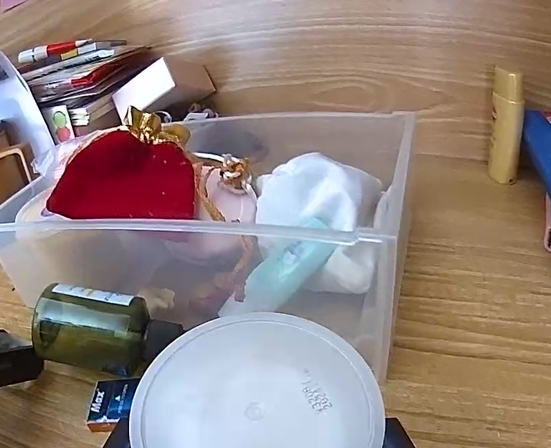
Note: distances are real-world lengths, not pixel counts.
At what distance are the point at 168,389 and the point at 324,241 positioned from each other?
0.076 metres

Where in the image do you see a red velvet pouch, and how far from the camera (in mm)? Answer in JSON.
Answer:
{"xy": [126, 183], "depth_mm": 230}

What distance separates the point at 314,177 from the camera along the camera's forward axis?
0.234m

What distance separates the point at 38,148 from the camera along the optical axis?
1.239ft

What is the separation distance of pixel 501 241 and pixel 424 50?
19.0cm

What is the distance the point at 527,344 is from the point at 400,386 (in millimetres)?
76

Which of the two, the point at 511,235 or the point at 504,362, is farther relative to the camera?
the point at 511,235

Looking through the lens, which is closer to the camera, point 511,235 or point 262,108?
point 511,235

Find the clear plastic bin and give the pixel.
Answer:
(194,237)

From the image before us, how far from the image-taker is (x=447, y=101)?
14.46 inches

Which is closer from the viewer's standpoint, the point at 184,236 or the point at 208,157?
the point at 184,236

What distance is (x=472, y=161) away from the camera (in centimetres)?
38.3

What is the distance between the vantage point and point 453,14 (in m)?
0.325

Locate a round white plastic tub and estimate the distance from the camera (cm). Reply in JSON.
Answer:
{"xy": [255, 415], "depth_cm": 9.4}

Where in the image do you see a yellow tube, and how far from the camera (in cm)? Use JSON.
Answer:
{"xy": [504, 123], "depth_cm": 31.2}

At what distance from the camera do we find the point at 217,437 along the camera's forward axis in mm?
90

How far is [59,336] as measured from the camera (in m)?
0.179

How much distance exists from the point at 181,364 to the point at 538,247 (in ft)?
0.845

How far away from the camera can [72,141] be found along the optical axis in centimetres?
26.1

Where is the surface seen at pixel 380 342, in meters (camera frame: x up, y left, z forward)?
(-0.048, -0.044, 0.169)

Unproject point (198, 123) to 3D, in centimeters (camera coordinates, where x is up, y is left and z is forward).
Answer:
(7.8, 5.7, 32.0)
